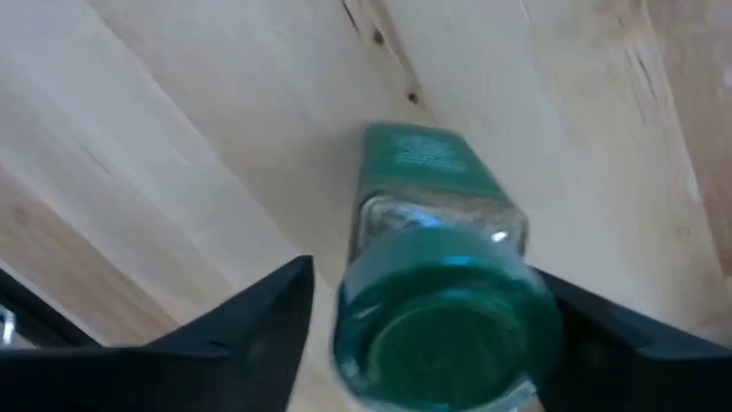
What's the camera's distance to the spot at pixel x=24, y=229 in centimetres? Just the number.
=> 18.3
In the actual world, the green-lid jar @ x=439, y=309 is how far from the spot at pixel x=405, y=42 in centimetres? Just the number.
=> 11.4
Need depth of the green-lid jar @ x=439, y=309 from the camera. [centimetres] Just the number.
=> 6.6
